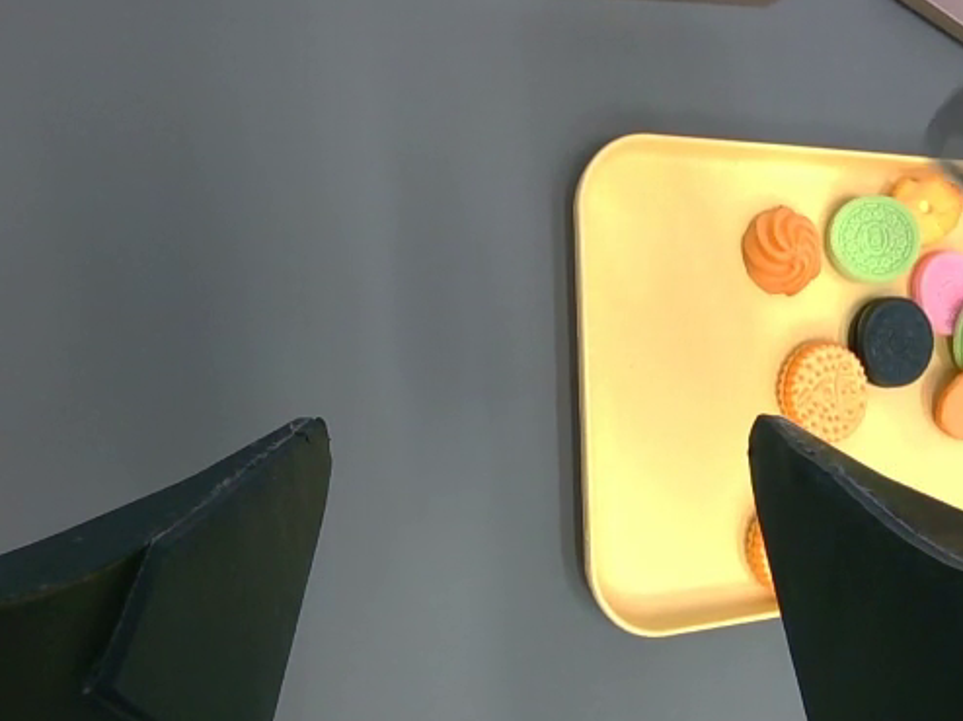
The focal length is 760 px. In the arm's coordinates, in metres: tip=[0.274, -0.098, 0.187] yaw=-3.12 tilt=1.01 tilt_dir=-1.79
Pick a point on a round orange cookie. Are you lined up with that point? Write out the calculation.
Round orange cookie: at (823, 386)
Going straight down, the gripper lands at: (400, 424)
Offset right in the image ≈ 0.198 m
Offset up in the image ≈ 0.016 m
Image right, in the arm's axes = (cos(yaw), sin(yaw)) = (cos(-3.12), sin(-3.12)) = (-1.000, -0.022)
Image up, in the arm's axes = (-sin(yaw), cos(yaw)) = (0.022, -1.000)
Move = offset right × image right + offset up × image up = 0.198 × (-1.000, -0.022) + 0.016 × (0.022, -1.000) = (-0.198, -0.020) m
Target = tip + move = (0.274, -0.098) + (-0.198, -0.020) = (0.076, -0.118) m
Distance to move = √((-0.198)² + (-0.020)²) = 0.199 m
Lined up (within 0.02 m)? 0.199 ≥ 0.02, so no
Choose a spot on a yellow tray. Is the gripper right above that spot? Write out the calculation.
Yellow tray: at (685, 345)
Going straight down, the gripper lands at: (400, 424)
Offset right in the image ≈ 0.129 m
Offset up in the image ≈ 0.034 m
Image right, in the arm's axes = (cos(yaw), sin(yaw)) = (cos(-3.12), sin(-3.12)) = (-1.000, -0.022)
Image up, in the arm's axes = (-sin(yaw), cos(yaw)) = (0.022, -1.000)
Move = offset right × image right + offset up × image up = 0.129 × (-1.000, -0.022) + 0.034 × (0.022, -1.000) = (-0.128, -0.037) m
Target = tip + move = (0.274, -0.098) + (-0.128, -0.037) = (0.146, -0.135) m
Distance to move = √((-0.128)² + (-0.037)²) = 0.133 m
Lined up (within 0.02 m)? 0.133 ≥ 0.02, so no
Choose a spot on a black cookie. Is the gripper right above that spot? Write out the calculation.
Black cookie: at (893, 336)
Going straight down, the gripper lands at: (400, 424)
Offset right in the image ≈ 0.241 m
Offset up in the image ≈ 0.041 m
Image right, in the arm's axes = (cos(yaw), sin(yaw)) = (cos(-3.12), sin(-3.12)) = (-1.000, -0.022)
Image up, in the arm's axes = (-sin(yaw), cos(yaw)) = (0.022, -1.000)
Move = offset right × image right + offset up × image up = 0.241 × (-1.000, -0.022) + 0.041 × (0.022, -1.000) = (-0.240, -0.046) m
Target = tip + move = (0.274, -0.098) + (-0.240, -0.046) = (0.034, -0.144) m
Distance to move = √((-0.240)² + (-0.046)²) = 0.244 m
Lined up (within 0.02 m)? 0.244 ≥ 0.02, so no
